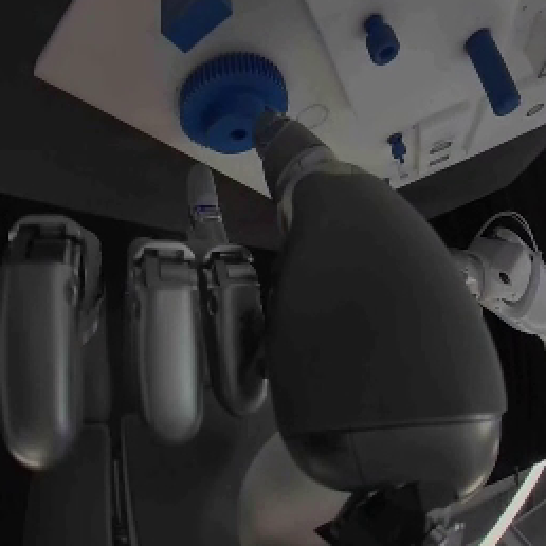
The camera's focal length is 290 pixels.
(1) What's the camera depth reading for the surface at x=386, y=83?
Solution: 5.4 inches
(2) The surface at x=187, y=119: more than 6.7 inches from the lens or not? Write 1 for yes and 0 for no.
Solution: 0
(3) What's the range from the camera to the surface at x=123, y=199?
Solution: 9.0 inches
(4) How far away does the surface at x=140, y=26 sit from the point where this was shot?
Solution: 3.5 inches
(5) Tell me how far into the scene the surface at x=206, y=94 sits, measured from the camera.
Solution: 4.8 inches
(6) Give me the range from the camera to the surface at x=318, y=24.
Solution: 3.7 inches
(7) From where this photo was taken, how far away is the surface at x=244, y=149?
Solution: 6.2 inches
